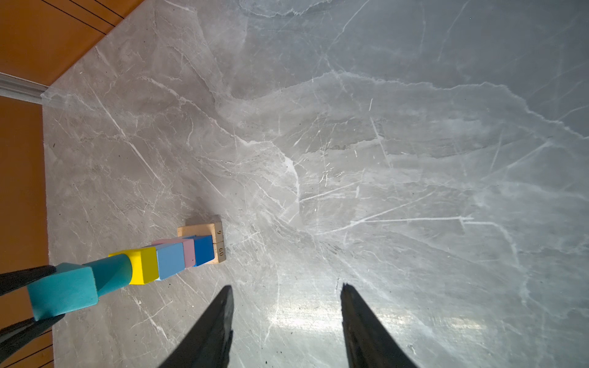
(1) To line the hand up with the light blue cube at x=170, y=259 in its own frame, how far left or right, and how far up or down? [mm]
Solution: You'd move 124 millimeters left and 85 millimeters down.
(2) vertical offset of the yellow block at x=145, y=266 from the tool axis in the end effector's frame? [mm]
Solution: Go 73 millimeters down.
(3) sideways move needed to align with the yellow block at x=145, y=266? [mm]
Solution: Looks like 135 millimeters left.
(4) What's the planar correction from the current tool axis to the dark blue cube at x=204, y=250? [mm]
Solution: Go 104 millimeters left and 108 millimeters down.
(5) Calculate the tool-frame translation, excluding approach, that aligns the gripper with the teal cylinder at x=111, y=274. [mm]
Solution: It's 159 millimeters left and 70 millimeters down.
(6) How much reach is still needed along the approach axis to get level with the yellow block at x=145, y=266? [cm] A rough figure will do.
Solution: It's 8 centimeters.
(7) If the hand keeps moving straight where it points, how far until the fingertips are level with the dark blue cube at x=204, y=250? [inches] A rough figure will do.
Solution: 5 inches ahead.
